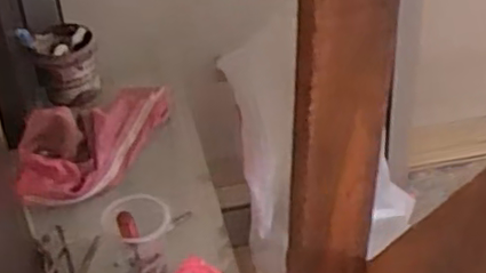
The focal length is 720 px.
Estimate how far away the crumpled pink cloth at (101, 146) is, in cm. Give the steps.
Endpoints: (18, 149), (170, 113)
Real span ≈ 28.6 cm
Apparent span = √((170 − 18)² + (149 − 113)²) = 156 px
Depth = focal length × real span ÷ apparent span = 720 × 28.6 ÷ 156 = 132.0 cm
